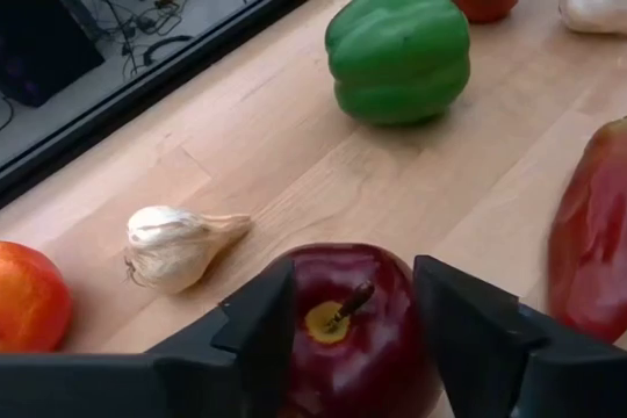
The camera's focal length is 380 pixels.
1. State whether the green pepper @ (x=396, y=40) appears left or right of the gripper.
right
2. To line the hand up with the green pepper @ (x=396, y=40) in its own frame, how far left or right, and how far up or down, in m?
right by 0.032 m and up by 0.074 m
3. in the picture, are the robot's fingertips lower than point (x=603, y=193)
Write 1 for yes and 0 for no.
1
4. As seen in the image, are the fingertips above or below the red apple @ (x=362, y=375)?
above
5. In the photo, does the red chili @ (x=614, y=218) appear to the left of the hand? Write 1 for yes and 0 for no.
0
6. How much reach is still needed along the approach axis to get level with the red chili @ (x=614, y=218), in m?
0.053 m
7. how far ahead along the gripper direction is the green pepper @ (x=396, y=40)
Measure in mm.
124 mm
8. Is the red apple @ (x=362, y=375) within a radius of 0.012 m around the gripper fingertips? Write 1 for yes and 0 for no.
0
